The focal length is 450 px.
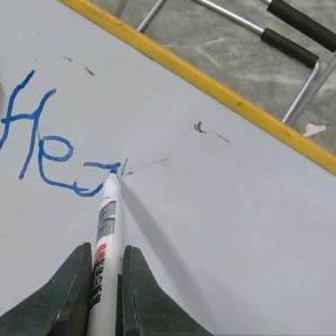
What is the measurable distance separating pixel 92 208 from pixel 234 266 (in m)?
0.074

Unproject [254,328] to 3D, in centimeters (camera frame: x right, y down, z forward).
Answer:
(4.2, 7.9, 22.1)

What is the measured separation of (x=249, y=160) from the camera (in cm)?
19.4

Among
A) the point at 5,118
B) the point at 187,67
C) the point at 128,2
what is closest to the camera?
the point at 187,67

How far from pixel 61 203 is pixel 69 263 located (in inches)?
3.93

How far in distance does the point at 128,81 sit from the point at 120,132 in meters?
0.023

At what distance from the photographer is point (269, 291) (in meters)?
0.213

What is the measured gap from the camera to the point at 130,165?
207mm

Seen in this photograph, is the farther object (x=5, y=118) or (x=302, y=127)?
(x=302, y=127)

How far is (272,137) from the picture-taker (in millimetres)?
188

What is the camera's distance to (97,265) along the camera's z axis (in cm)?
13.6

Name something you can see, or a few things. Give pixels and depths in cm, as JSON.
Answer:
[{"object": "white marker", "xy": [103, 271], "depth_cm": 13.1}, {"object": "blue lettering", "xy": [48, 141], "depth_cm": 21.2}]

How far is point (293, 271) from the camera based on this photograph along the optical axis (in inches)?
8.14

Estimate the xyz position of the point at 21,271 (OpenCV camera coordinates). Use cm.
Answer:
(-8.1, 5.7, 23.7)

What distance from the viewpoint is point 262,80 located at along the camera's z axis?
15.80 inches

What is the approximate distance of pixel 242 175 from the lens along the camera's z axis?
0.197 m

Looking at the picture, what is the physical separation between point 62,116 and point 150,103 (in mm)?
43

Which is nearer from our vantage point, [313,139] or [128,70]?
[128,70]
